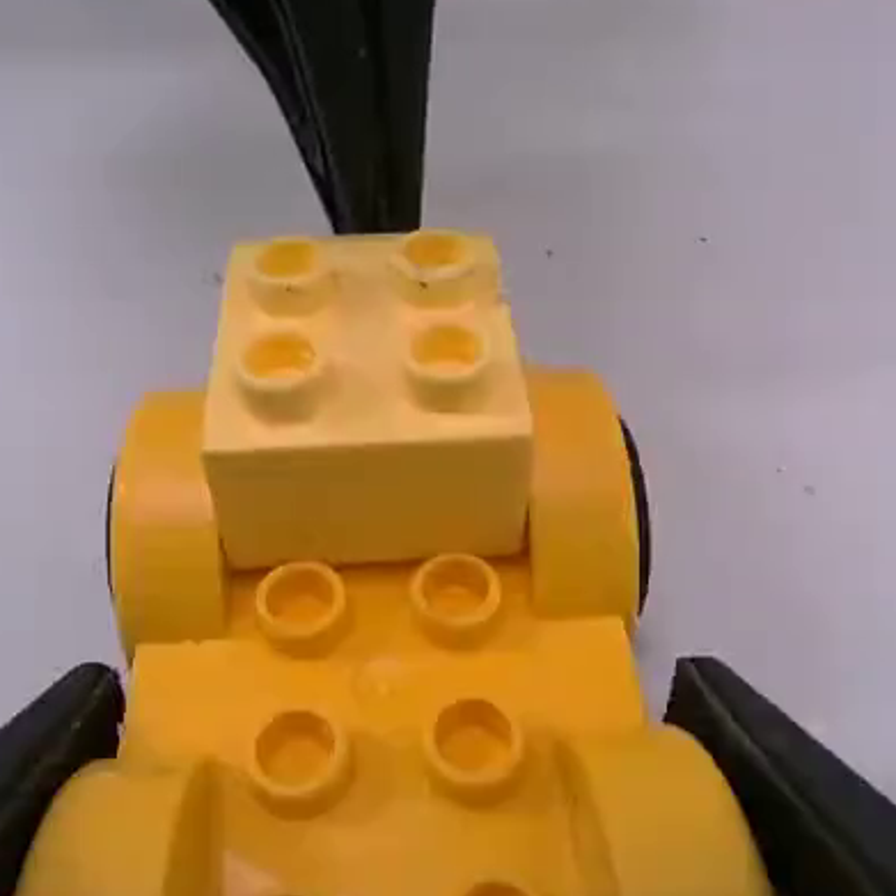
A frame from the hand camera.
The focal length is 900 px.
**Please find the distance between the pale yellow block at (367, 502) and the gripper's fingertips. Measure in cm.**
2.4

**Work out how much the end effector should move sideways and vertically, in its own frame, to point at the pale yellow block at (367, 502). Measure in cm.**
0.4 left, 2.3 up

